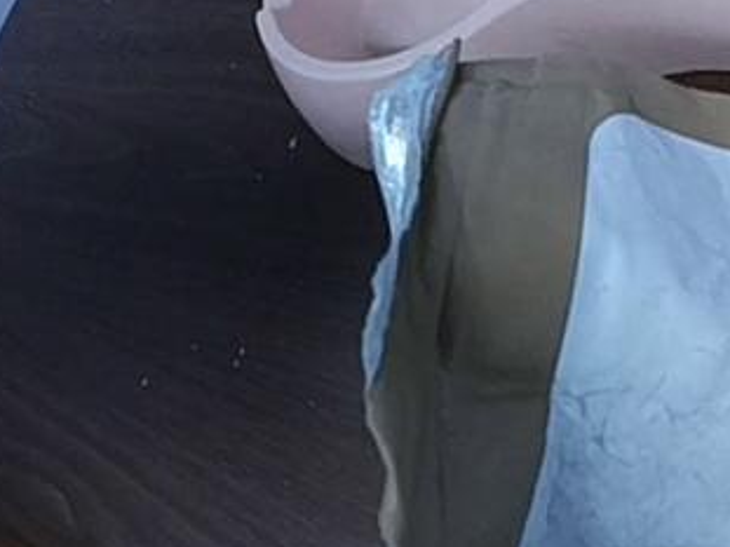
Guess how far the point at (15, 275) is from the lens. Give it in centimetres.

Approximately 44.4 cm.

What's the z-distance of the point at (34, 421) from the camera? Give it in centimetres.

The depth is 39.2 cm.

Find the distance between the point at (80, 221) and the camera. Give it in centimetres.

About 42.1 cm from the camera.

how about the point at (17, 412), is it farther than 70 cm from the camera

no

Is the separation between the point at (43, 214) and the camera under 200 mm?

no

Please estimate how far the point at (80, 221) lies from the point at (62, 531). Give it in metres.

Best guess: 0.166 m.

